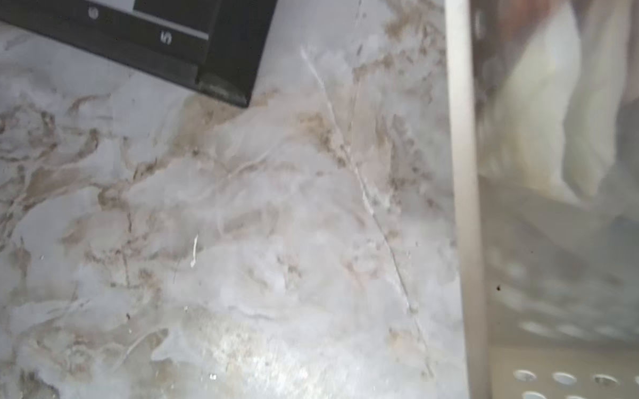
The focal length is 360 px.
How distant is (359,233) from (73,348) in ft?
0.649

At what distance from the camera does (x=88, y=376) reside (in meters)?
0.236

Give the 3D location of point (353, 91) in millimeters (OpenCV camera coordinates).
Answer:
(18, -49, 180)

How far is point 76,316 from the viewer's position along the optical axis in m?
0.238

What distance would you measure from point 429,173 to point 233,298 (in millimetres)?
123

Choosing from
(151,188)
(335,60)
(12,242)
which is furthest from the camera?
(12,242)

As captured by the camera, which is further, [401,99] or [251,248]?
[251,248]

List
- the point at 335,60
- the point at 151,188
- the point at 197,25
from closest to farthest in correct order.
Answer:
the point at 197,25
the point at 335,60
the point at 151,188

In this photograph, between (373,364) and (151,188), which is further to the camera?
(151,188)

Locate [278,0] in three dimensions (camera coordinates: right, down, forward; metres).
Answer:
(-0.019, -0.094, 0.192)

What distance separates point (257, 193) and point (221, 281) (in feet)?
0.167

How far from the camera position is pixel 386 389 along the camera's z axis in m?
0.174

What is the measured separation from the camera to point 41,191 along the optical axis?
24.6 centimetres

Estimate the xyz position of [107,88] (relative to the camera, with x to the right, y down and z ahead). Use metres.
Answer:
(-0.121, -0.060, 0.229)

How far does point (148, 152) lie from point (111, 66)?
0.052 metres

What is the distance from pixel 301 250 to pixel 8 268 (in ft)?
0.666

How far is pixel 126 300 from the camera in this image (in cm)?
22.6

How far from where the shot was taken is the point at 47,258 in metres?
0.245

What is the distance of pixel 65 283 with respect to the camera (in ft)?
0.789

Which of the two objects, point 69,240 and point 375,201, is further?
point 69,240

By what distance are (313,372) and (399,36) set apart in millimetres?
164

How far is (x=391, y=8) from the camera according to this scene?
174 millimetres

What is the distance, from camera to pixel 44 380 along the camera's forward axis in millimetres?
247
